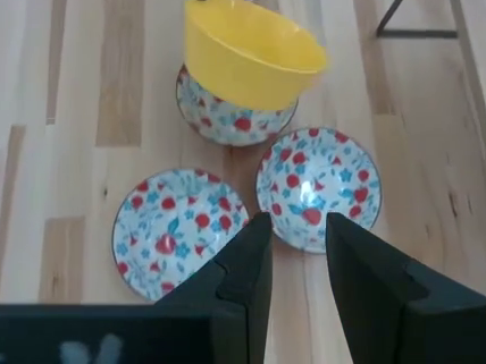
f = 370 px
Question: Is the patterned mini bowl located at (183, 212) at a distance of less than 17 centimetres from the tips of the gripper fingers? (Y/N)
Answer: N

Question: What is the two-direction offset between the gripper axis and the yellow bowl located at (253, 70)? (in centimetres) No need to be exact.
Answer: 2 centimetres to the left, 3 centimetres up

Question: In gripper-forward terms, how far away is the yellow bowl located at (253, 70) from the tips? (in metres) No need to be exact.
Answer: 0.15 metres

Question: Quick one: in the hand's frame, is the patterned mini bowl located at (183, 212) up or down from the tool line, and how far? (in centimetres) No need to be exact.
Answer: 12 centimetres down

